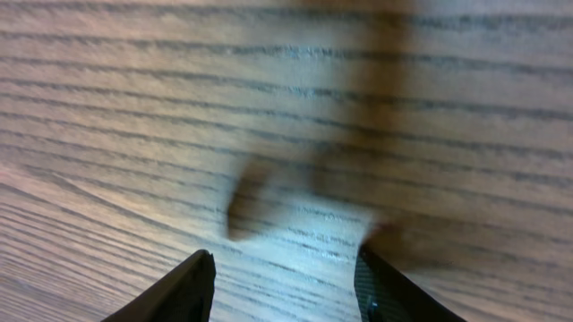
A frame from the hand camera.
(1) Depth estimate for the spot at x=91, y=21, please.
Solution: 3.4in
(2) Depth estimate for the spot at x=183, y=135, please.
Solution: 3.7in
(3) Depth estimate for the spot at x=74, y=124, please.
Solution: 4.0in
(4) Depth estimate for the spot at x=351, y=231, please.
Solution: 3.7in
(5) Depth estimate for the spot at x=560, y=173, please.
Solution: 2.9in
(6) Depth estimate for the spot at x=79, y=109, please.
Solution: 3.9in
